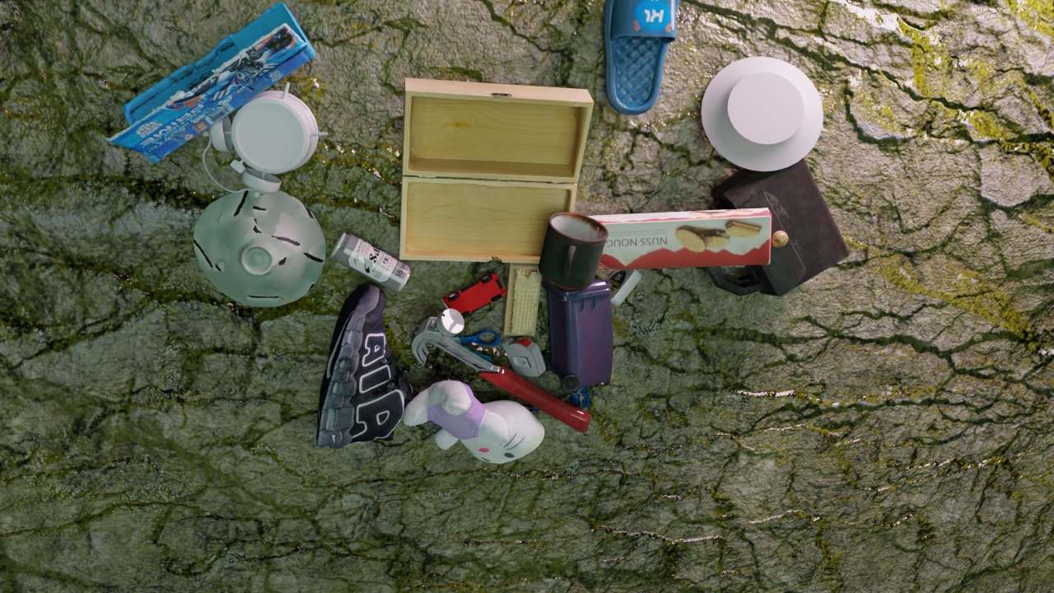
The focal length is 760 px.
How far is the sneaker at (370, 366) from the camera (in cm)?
109.0
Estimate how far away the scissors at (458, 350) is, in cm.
113.8
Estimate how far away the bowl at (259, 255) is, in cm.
101.8
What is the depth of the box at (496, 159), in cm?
104.7
